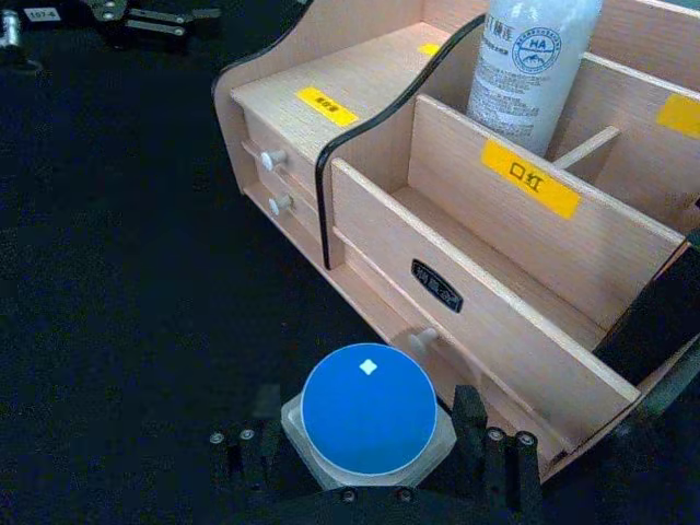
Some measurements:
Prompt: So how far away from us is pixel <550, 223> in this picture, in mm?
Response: 193 millimeters

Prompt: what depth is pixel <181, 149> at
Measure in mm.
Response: 380 millimeters

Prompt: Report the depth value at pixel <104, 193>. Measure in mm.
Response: 344 millimeters

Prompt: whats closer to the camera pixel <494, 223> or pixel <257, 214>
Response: pixel <494, 223>

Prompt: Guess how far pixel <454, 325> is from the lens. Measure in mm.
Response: 194 millimeters

